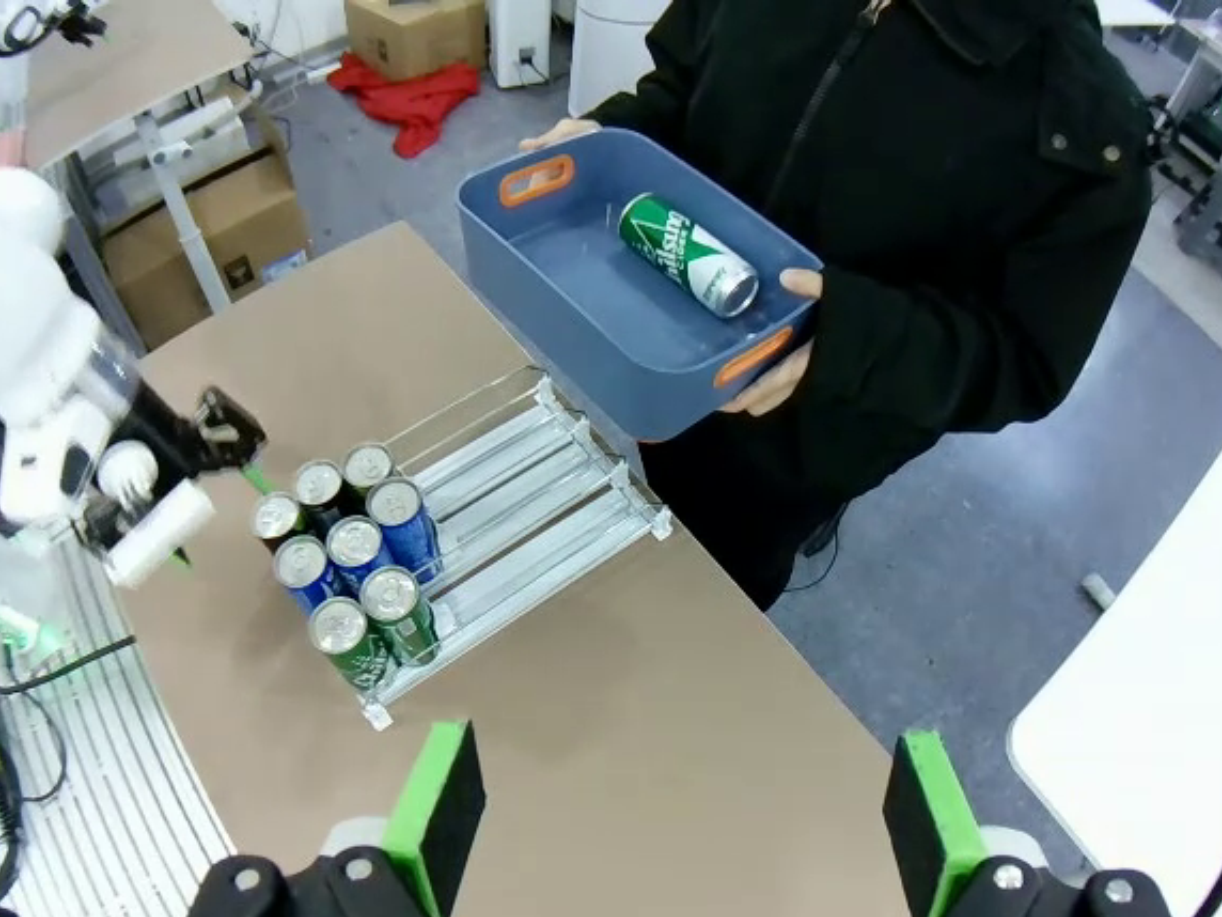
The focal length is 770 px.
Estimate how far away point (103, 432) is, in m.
0.367
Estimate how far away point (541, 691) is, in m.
0.749
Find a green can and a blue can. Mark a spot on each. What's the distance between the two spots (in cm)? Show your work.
Green can: at (661, 234), depth ≈ 63.2 cm
Blue can: at (396, 503), depth ≈ 67.9 cm
Difference in the image plane ≈ 33.8 cm
Depth difference = 67.9 - 63.2 = 4.7 cm
Distance = sqrt(difference in the image plane^2 + depth difference^2) = sqrt(33.8^2 + 4.7^2) = 34.1 cm
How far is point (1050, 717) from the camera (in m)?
0.791
